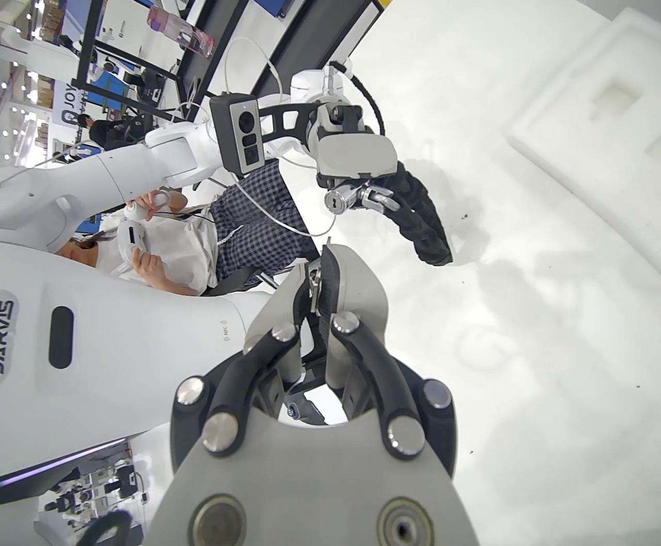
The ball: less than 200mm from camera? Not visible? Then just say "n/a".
n/a
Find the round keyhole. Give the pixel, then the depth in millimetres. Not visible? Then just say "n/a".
(332, 203), 181mm
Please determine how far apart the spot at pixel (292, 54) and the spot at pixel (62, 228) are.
roughly 1210mm
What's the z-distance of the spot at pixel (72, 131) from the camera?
roughly 3372mm
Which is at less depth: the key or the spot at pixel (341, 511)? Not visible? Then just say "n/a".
the spot at pixel (341, 511)
